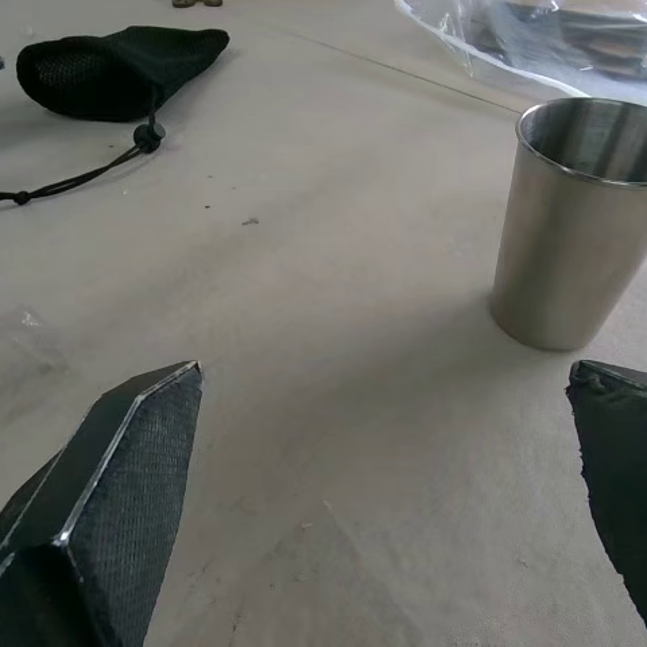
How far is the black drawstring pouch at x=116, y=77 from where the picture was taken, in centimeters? 34 centimeters
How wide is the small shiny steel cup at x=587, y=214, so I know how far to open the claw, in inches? 2 inches
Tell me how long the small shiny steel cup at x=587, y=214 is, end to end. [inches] 4 inches
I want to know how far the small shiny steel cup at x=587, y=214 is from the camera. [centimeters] 16 centimeters
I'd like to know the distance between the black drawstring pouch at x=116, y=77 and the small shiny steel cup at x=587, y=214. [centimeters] 30 centimeters
